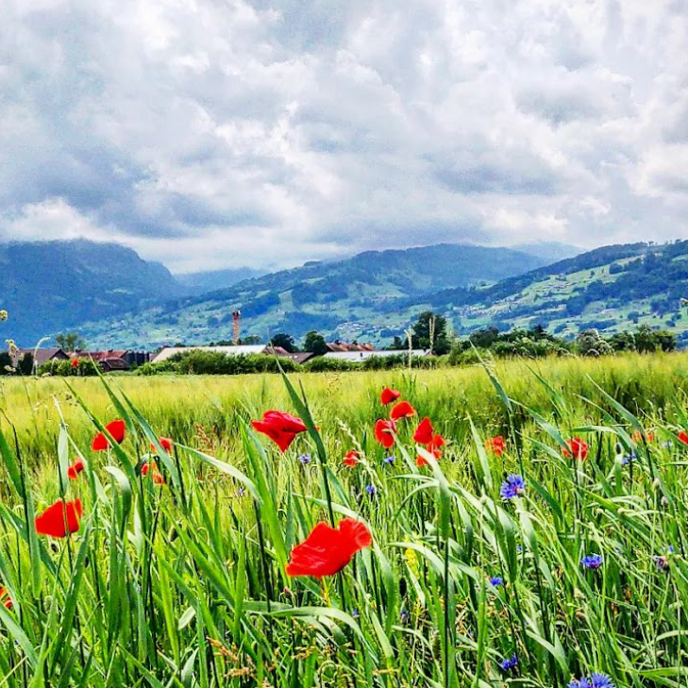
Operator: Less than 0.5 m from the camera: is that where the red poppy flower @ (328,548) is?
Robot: No
